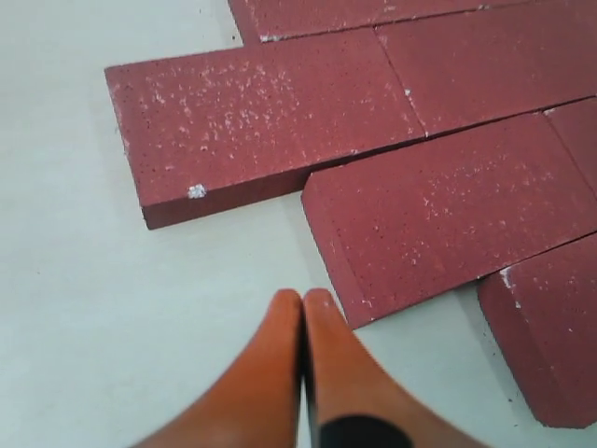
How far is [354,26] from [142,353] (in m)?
0.328

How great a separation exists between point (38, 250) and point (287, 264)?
187mm

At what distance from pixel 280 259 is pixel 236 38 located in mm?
226

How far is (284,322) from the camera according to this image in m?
0.096

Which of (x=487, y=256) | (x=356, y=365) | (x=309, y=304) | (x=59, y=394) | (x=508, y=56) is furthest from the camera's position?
(x=508, y=56)

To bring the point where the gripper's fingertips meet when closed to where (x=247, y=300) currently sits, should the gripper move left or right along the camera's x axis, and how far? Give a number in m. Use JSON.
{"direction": "left", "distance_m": 0.041}

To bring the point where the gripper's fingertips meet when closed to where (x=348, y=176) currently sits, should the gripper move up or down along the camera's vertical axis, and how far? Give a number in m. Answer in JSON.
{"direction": "up", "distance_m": 0.053}

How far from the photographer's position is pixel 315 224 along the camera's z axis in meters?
0.377

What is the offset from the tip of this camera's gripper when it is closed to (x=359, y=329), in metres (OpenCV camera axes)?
(0.048, 0.069, 0.249)

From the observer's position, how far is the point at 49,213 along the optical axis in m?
0.354

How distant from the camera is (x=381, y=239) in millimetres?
346

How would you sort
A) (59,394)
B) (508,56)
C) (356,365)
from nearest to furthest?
(356,365) < (59,394) < (508,56)

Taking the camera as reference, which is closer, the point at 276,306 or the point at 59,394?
the point at 276,306

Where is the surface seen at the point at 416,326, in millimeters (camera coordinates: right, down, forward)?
(98, 101, 379)

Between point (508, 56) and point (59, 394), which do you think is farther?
point (508, 56)

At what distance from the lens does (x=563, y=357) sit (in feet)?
1.104

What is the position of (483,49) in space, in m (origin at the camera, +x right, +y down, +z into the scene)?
(0.178, -0.146, 0.443)

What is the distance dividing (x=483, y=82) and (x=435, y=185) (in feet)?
0.411

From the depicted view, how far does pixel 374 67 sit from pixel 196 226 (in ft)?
0.681

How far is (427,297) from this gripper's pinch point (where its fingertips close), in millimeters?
237

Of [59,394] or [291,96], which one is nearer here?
[59,394]

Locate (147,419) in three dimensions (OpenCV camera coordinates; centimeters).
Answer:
(-10.2, 14.7, 31.5)

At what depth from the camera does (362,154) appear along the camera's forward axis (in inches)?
14.76

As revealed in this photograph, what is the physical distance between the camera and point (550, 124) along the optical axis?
0.427 m

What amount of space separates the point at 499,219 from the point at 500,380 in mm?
130

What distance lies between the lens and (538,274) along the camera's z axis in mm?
359

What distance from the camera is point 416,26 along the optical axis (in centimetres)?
43.7
